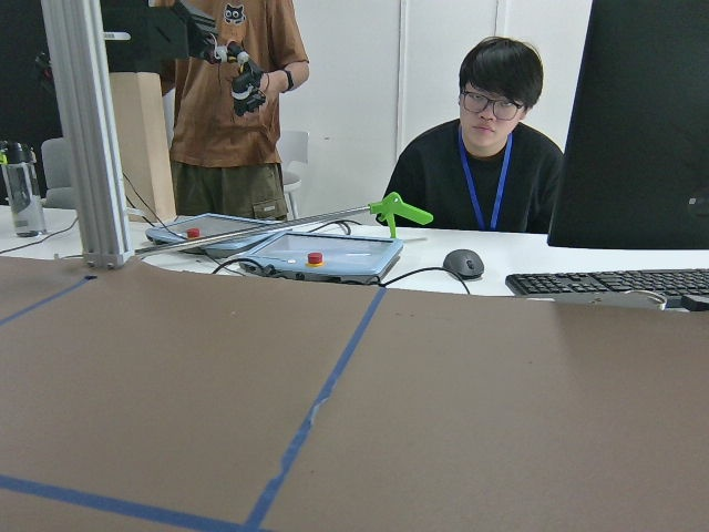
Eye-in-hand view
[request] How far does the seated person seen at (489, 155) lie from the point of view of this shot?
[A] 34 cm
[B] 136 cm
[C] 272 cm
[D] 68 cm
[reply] [B]
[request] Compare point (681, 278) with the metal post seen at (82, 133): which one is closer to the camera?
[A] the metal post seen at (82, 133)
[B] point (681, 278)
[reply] [A]
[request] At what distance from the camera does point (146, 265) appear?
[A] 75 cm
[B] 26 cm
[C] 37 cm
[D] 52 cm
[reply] [A]
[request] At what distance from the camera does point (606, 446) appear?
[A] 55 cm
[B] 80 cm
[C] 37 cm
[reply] [C]
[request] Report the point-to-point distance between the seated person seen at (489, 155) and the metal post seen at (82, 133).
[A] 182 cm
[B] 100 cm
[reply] [B]
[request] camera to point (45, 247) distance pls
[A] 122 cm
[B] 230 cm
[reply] [A]
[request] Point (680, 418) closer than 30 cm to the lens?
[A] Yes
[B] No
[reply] [B]
